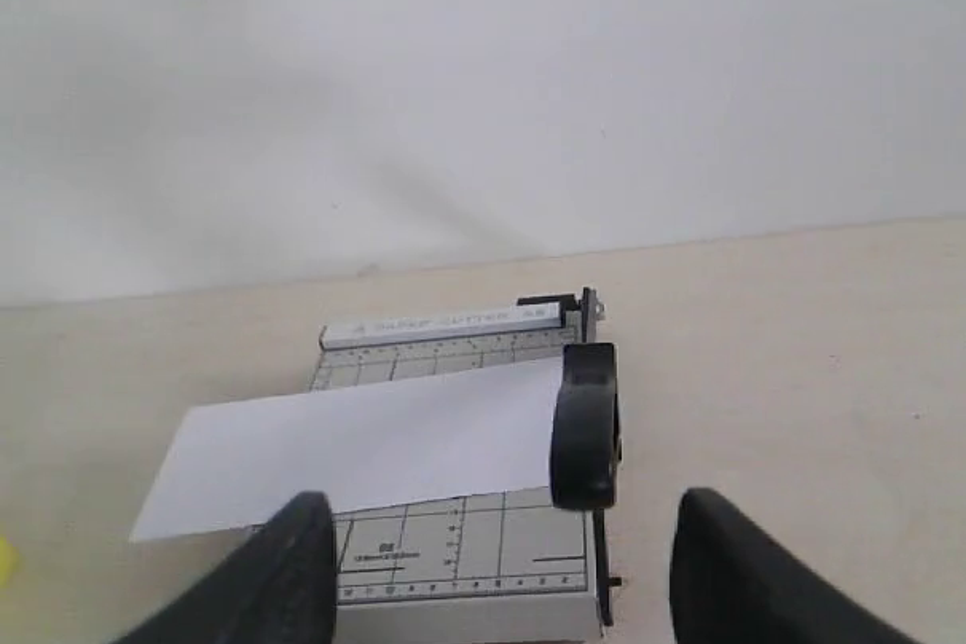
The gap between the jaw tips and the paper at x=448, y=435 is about 32 centimeters.
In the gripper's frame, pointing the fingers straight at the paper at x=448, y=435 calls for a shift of 3 centimeters left and 13 centimeters down.
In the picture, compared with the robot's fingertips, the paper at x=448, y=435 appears higher.
